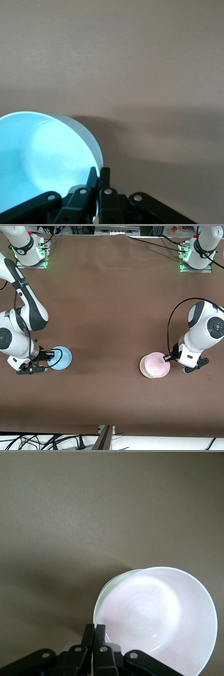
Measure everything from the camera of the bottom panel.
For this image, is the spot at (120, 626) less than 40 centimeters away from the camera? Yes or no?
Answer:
yes
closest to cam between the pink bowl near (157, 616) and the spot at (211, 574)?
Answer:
the pink bowl near (157, 616)
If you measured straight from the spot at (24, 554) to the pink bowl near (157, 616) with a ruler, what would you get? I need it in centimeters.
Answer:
17.9 centimeters
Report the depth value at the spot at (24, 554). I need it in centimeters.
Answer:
22.7 centimeters
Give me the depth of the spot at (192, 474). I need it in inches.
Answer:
10.7 inches
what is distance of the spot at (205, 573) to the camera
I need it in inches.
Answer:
11.6 inches
